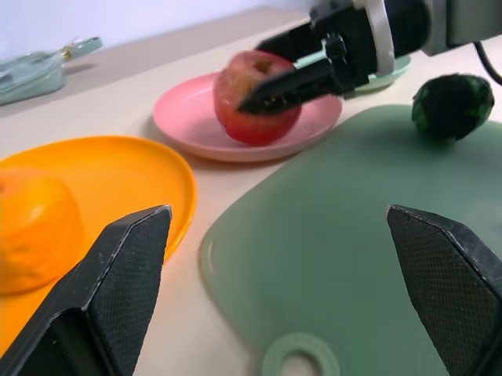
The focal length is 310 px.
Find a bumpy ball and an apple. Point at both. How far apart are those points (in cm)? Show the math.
Bumpy ball: at (447, 105), depth: about 25.5 cm
Apple: at (260, 128), depth: about 25.8 cm
Gap across the image: about 15.7 cm
Depth gap = 25.8 - 25.5 = 0.3 cm
Straight-line distance = sqrt(gap across the image^2 + depth gap^2) = sqrt(15.7^2 + 0.3^2) = 15.7 cm
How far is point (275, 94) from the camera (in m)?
0.226
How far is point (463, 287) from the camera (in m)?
0.066
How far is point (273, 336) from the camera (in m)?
0.156
